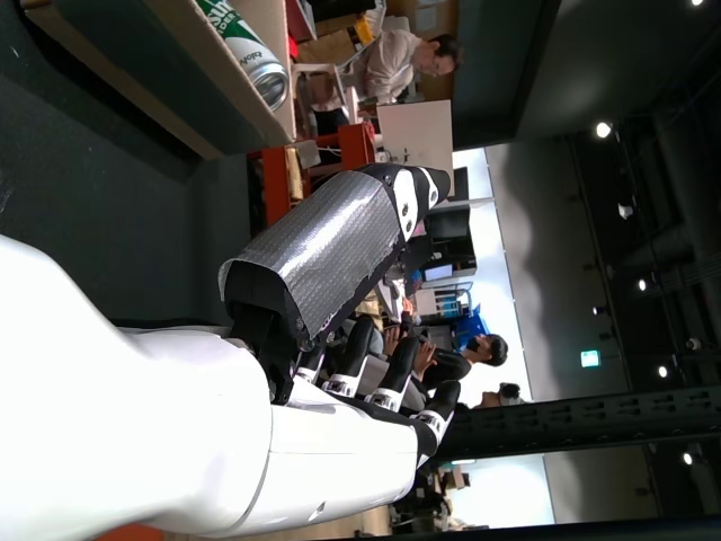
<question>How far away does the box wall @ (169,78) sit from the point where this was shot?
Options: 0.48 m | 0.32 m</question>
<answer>0.32 m</answer>
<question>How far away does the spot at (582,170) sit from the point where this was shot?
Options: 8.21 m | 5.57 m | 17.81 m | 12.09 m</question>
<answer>5.57 m</answer>
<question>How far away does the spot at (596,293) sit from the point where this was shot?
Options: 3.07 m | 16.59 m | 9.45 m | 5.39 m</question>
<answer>5.39 m</answer>
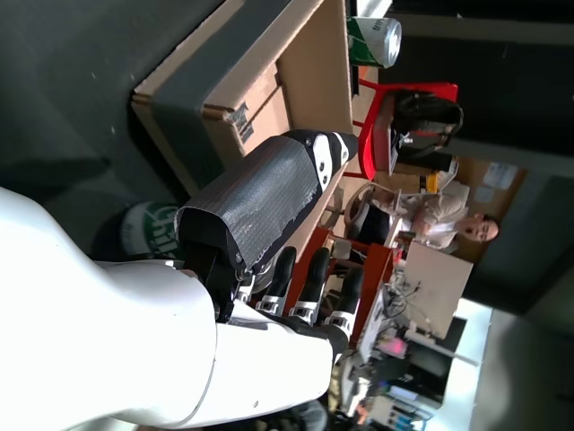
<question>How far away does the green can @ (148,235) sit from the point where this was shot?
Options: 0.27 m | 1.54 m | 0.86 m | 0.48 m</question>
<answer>0.27 m</answer>
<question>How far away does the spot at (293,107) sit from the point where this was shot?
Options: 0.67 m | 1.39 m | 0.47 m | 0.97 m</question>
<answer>0.47 m</answer>
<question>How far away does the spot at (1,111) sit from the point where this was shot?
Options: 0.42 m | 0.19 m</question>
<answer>0.19 m</answer>
